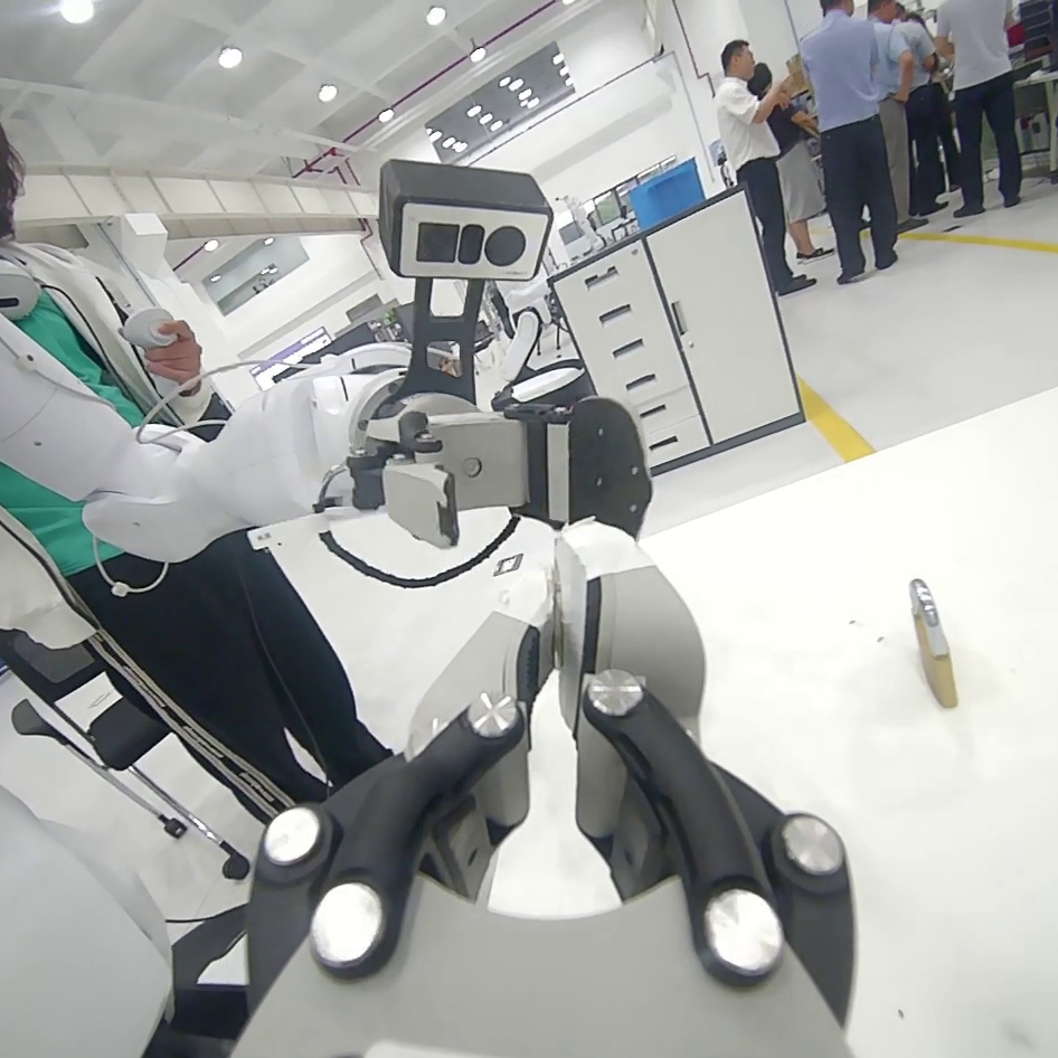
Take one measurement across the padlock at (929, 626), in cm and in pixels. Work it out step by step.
Actual size ≈ 6.8 cm
Endpoints: (920, 580), (946, 708)
Apparent size = sqrt((946 - 920)^2 + (708 - 580)^2) = 131 px
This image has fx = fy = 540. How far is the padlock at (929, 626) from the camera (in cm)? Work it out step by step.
Depth = focal length * actual size / apparent size = 540 * 6.8 / 131 = 28.0 cm
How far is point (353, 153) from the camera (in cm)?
553.3
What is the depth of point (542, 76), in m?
5.12
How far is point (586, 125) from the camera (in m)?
5.23
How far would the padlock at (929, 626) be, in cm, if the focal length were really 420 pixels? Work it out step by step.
Depth = focal length * actual size / apparent size = 420 * 6.8 / 131 = 21.8 cm
